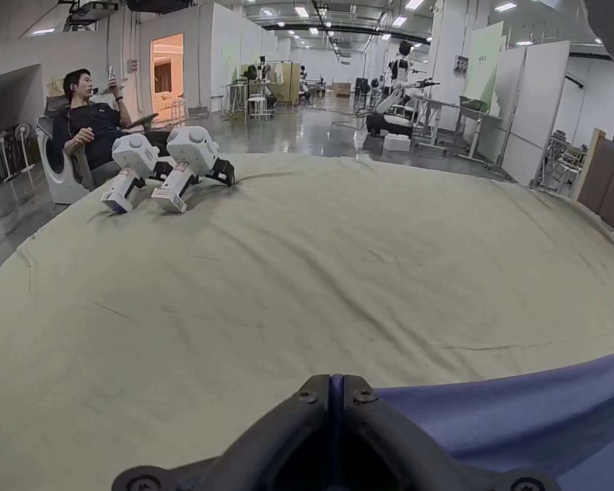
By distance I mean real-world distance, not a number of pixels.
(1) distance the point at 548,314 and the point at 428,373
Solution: 10.3 in
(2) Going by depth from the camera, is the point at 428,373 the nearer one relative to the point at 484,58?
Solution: yes
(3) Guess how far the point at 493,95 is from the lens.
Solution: 104.7 in
